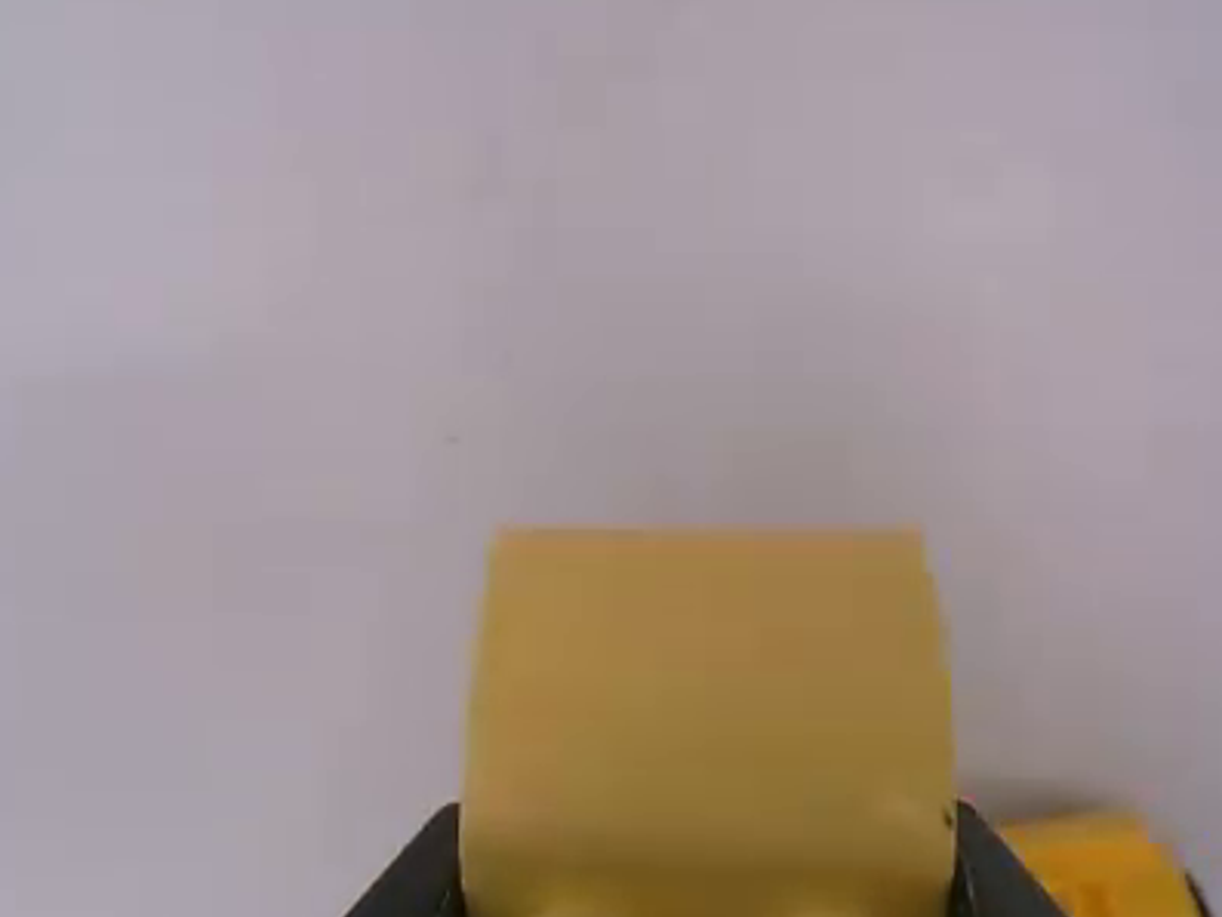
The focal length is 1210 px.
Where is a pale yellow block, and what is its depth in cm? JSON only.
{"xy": [706, 770], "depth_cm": 8.2}
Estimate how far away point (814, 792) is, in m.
0.082
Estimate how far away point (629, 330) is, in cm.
19.6
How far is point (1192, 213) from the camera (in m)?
0.183
